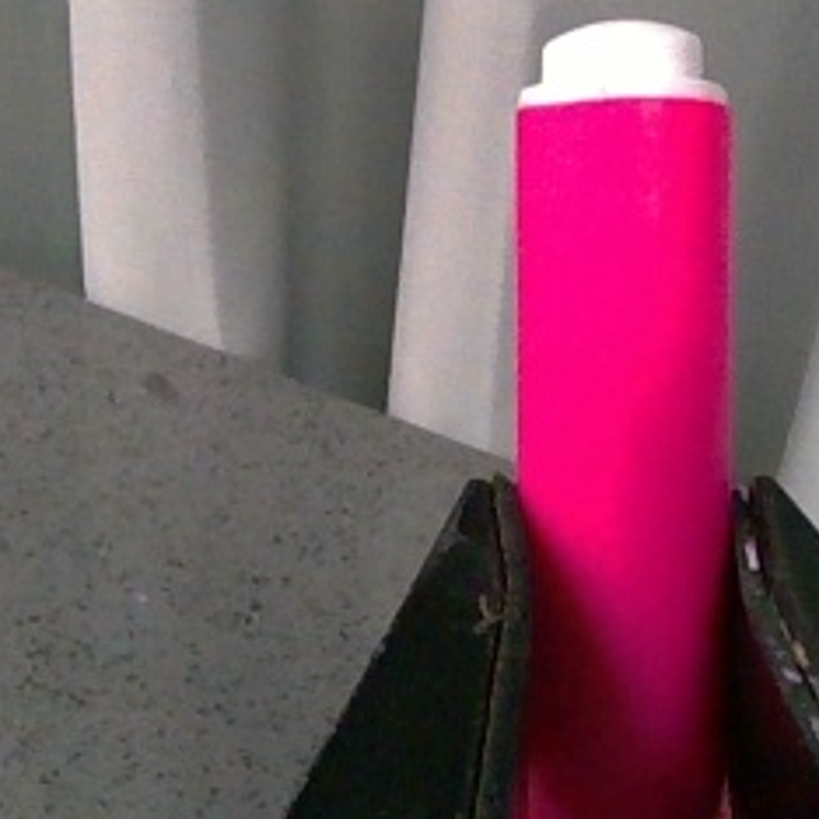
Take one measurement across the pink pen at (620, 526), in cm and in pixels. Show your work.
Real size: about 1.3 cm
Edge pixels: (530, 526), (726, 527)
Size in the image = sqrt((726 - 530)^2 + (527 - 526)^2) = 196 px
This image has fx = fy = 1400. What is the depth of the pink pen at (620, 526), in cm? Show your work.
Depth = focal length * real size / size in the image = 1400 * 1.3 / 196 = 9.3 cm
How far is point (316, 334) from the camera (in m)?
0.482
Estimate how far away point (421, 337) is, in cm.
42.6
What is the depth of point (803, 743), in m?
0.072
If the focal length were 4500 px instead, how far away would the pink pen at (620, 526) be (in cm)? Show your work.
Depth = focal length * real size / size in the image = 4500 * 1.3 / 196 = 29.8 cm
